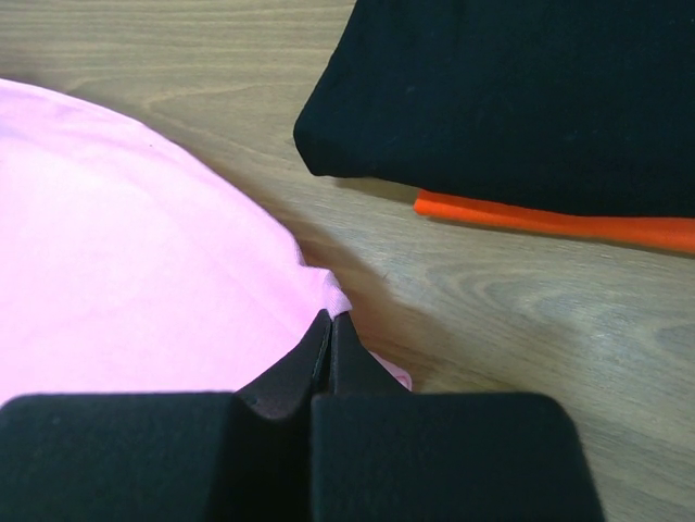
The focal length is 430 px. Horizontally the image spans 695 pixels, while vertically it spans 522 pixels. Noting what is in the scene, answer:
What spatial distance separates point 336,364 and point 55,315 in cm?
29.4

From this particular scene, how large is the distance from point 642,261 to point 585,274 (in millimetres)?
22

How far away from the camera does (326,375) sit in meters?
0.095

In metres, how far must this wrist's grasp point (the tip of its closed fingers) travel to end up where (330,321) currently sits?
0.016

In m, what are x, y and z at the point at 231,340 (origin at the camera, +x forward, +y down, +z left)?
(0.243, 0.043, 0.067)

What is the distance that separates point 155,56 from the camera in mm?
328

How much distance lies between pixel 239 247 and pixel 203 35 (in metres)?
0.176

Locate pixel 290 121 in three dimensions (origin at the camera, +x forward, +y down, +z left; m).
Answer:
(0.263, -0.088, 0.036)

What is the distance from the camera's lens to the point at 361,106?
200mm

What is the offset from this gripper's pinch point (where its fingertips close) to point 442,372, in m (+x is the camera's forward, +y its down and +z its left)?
(0.049, 0.031, -0.048)

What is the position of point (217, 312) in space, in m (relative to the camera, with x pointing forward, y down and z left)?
(0.250, 0.028, 0.077)

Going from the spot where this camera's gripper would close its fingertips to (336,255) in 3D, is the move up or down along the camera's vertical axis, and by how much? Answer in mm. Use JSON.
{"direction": "up", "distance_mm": 24}

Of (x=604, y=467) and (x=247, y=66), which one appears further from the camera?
(x=247, y=66)

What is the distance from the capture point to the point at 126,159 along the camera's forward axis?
0.987ft

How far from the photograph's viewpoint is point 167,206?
0.918 ft

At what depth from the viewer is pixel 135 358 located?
27.0cm

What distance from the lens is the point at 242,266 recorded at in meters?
0.245

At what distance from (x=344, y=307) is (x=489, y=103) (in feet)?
0.325

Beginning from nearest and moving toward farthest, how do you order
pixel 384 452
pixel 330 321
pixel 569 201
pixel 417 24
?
pixel 384 452 → pixel 330 321 → pixel 569 201 → pixel 417 24

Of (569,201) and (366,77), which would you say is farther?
(366,77)

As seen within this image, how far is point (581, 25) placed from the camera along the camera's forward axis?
16.4cm

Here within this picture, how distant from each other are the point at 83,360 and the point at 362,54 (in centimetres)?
26.2

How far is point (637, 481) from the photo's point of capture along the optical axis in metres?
0.162

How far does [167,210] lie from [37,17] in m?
0.300

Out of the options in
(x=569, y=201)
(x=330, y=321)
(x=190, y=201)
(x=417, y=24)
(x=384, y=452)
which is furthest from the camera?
(x=190, y=201)

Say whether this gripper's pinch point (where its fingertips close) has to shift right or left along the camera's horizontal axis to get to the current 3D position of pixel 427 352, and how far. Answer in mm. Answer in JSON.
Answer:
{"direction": "right", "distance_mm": 42}

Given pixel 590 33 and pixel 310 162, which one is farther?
pixel 310 162
